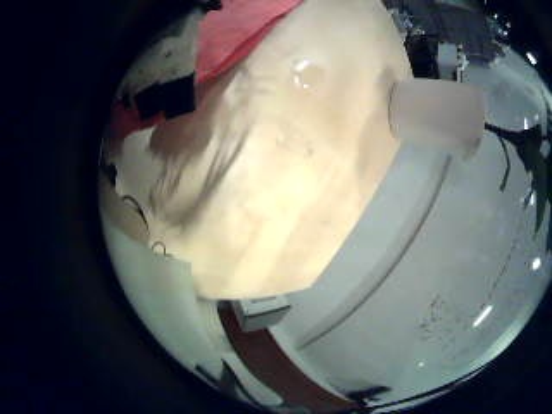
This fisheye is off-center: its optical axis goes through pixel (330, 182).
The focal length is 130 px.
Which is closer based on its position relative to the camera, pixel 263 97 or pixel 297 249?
pixel 263 97

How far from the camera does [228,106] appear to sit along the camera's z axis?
0.094m

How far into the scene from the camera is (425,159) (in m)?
0.696

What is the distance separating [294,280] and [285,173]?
0.980ft

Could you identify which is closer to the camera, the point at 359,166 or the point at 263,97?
the point at 263,97

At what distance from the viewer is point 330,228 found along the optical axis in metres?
0.290

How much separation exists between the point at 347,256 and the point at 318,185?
73.3cm

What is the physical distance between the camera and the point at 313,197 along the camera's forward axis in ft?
0.716

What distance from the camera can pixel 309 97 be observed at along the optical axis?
14.6 cm

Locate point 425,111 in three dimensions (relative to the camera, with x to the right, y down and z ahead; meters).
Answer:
(0.188, -0.142, 0.202)

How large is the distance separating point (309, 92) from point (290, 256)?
0.289 m

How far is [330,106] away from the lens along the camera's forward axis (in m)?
0.170

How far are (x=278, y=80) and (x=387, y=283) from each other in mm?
894

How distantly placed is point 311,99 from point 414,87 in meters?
0.237

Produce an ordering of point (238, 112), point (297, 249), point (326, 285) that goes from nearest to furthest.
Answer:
point (238, 112) → point (297, 249) → point (326, 285)

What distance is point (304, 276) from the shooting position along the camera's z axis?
1.014 ft

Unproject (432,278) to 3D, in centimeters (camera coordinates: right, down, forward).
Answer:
(52.1, 49.8, 45.1)

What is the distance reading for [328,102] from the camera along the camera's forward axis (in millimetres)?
166

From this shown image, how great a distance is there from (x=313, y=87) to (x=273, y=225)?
8.08 inches

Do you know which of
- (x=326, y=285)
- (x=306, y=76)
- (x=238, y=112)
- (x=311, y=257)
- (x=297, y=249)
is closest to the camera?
(x=238, y=112)

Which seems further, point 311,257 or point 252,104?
point 311,257

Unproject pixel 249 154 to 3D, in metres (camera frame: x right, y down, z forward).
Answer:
(-0.092, -0.031, 0.128)

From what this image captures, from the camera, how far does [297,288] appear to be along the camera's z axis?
12.44 inches
